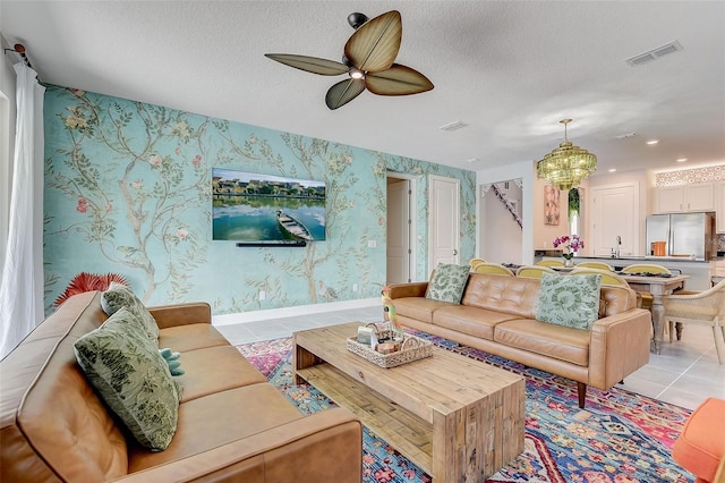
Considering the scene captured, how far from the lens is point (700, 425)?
1161 millimetres

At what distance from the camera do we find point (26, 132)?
2621 mm

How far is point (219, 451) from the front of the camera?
0.85 metres

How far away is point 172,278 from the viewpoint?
3.92 meters

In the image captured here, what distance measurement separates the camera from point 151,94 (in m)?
3.47

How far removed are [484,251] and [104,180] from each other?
272 inches

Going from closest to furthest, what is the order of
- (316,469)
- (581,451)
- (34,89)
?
1. (316,469)
2. (581,451)
3. (34,89)

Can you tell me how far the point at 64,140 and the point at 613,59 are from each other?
509 centimetres

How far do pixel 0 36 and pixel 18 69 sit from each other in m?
0.26

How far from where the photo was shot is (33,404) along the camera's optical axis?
2.38ft

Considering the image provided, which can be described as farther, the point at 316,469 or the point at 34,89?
the point at 34,89

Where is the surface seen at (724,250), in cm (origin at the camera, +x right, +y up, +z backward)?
(666, -16, -615)

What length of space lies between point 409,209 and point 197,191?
148 inches

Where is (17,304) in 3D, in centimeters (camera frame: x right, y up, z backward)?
(-260, -47, -252)

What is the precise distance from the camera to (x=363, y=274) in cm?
549

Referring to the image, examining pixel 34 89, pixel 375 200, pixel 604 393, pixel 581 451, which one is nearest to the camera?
pixel 581 451

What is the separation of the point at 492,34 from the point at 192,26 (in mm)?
2136

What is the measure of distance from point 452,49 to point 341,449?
9.05ft

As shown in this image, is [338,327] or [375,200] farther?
[375,200]

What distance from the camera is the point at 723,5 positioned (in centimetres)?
208

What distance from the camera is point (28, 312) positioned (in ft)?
8.60

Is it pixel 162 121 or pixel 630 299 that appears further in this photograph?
pixel 162 121

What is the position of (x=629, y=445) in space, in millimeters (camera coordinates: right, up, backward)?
(1426, -1087, -1786)
